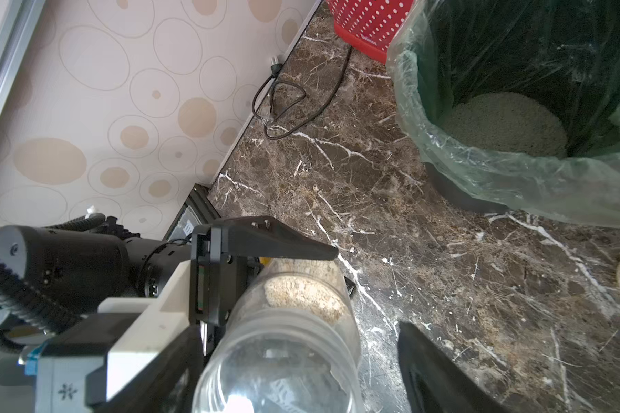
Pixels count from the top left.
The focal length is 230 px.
Right now, the green-lined bin at pixel (411, 107) is 18.7 cm from the gripper tips.
